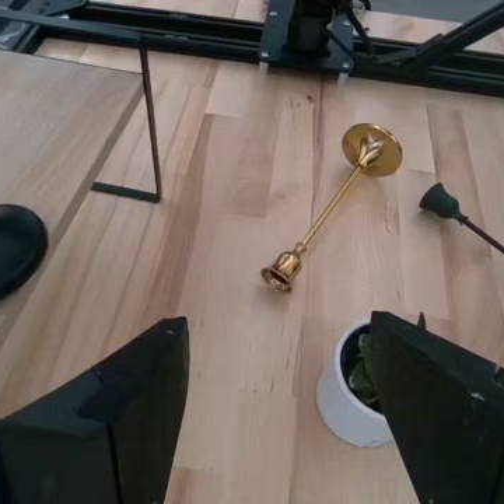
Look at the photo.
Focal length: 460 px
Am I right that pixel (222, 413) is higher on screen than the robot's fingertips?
no
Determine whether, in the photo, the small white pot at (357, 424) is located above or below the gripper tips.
below
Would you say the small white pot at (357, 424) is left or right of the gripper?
right
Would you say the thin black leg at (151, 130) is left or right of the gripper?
left
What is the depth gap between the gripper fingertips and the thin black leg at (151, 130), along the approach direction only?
32.3 cm
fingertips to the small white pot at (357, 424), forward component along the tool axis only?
15.7 cm
